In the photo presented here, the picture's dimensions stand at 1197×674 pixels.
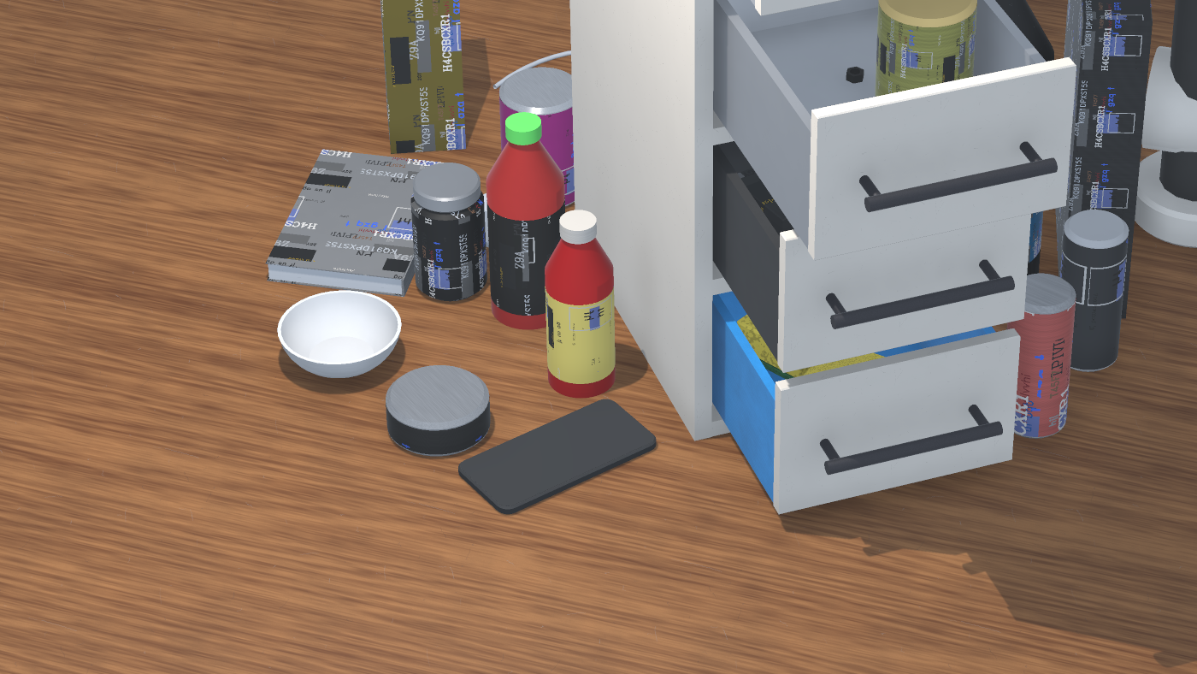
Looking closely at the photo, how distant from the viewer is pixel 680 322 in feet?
9.474

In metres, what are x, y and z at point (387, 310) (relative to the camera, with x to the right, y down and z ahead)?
(-0.178, -0.023, 3.019)

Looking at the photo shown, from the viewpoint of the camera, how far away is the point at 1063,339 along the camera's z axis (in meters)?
2.856

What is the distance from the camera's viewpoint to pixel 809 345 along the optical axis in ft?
8.924

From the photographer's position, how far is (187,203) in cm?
320.5

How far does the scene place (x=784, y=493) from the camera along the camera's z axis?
2.806 meters

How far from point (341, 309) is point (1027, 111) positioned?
71.1 centimetres

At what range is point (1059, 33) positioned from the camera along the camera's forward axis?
3.411 metres

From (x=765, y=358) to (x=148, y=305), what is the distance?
1.783ft

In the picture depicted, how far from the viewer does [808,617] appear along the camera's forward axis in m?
2.744

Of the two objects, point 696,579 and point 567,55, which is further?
point 567,55

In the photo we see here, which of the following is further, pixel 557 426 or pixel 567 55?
pixel 567 55

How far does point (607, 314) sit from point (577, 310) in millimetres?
30

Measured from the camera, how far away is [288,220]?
314.9cm

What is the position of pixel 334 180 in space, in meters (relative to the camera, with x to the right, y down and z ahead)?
(-0.236, -0.141, 3.198)

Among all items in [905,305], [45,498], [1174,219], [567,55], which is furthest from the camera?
[567,55]

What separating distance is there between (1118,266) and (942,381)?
0.737ft
